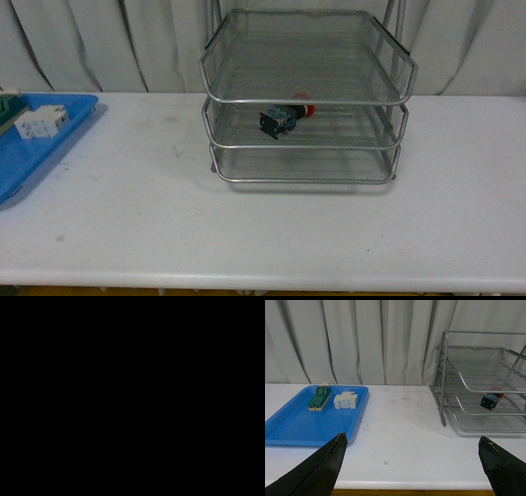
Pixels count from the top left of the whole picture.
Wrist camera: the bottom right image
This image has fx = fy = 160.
For a 0.04 metres opening, is the white terminal block at column 346, row 400 narrow enough?
Answer: Nope.
Edge to edge, how wide is the green-topped switch block at column 319, row 398? Measure in m. No need to be exact.
Answer: 0.05 metres.
Is the green-topped switch block at column 319, row 398 or is the button at column 491, row 399 the farther one from the camera?
Answer: The green-topped switch block.
